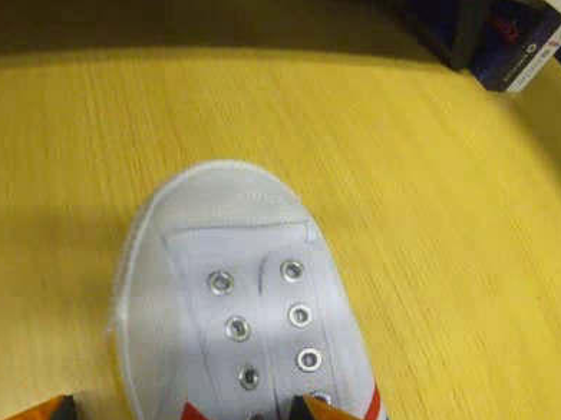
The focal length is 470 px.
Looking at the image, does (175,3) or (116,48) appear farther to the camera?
(175,3)

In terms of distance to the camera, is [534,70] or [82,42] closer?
[82,42]

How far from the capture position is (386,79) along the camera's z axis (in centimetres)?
35.7

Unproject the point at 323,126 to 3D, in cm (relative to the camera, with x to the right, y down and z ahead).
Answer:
(2.9, -6.1, 29.2)

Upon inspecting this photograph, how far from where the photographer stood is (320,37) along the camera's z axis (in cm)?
36.3

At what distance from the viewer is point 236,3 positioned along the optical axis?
1.173ft

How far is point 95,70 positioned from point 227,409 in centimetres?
23.4

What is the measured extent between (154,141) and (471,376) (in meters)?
0.23

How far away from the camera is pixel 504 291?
26.5 centimetres

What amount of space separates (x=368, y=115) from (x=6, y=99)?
238mm

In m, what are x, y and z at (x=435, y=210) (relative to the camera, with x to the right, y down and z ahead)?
(0.100, 0.000, 0.283)

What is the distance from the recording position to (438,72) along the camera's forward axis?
401mm

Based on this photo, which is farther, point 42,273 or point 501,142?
point 501,142

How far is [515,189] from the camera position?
333 mm

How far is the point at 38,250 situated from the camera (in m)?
0.18

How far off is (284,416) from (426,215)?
0.17 meters

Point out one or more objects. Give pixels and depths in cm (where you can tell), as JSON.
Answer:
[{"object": "white canvas shoe", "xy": [247, 331]}, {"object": "small box", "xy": [514, 46], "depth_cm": 38.3}]

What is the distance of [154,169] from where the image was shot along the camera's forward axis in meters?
0.23
